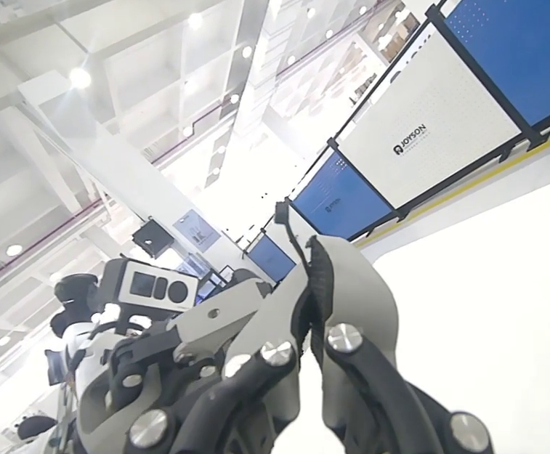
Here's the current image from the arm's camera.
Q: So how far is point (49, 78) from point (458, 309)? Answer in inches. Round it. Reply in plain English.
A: The distance separating point (49, 78) and point (458, 309) is roughly 244 inches.
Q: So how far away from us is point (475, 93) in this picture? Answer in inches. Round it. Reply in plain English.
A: The camera is separated from point (475, 93) by 82 inches.
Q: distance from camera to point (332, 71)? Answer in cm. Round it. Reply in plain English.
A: The range from the camera to point (332, 71) is 790 centimetres.
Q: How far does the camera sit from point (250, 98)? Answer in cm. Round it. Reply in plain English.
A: From where the picture was taken, point (250, 98) is about 758 centimetres away.
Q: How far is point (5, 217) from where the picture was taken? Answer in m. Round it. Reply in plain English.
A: Measured from the camera, point (5, 217) is 6.54 metres away.
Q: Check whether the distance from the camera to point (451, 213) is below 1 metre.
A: No.
